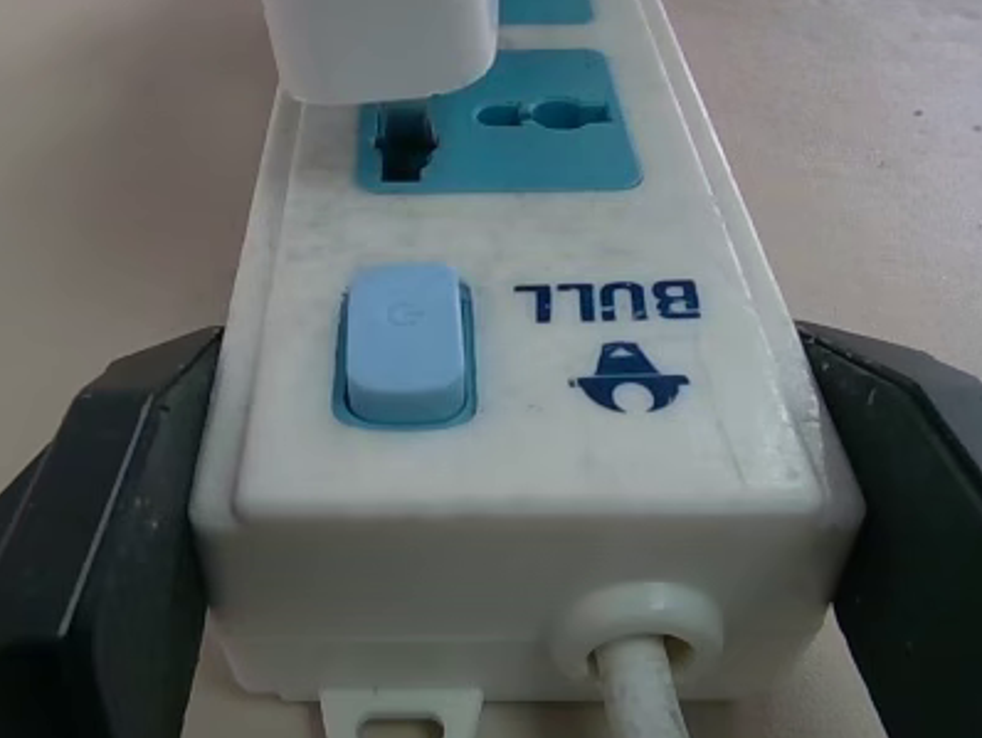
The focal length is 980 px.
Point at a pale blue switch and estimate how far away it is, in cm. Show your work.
Pixel: (403, 346)
Edge pixels: (339, 345), (472, 345)
Size in the image = 472 - 339 = 133 px
True size ≈ 1.2 cm
Distance = focal length · true size / size in the image = 980 · 1.2 / 133 = 8.8 cm
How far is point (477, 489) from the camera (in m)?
0.079
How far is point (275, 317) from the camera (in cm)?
9.5
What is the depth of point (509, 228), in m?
0.104
